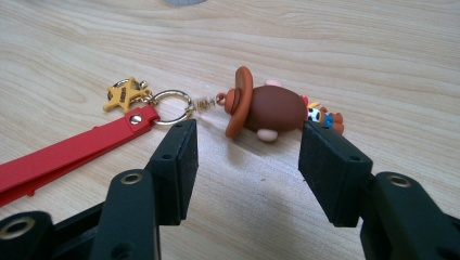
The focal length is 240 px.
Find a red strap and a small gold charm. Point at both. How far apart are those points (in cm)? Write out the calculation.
Red strap: at (34, 170), depth ≈ 12.4 cm
Small gold charm: at (125, 93), depth ≈ 15.9 cm
Gap in the image plane ≈ 5.7 cm
Depth gap = 15.9 − 12.4 = 3.5 cm
Straight-line distance = √(gap in the image plane² + depth gap²) = √(5.7² + 3.5²) = 6.7 cm
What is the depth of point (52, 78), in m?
0.177
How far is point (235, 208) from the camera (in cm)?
12.1
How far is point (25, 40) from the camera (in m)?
0.204
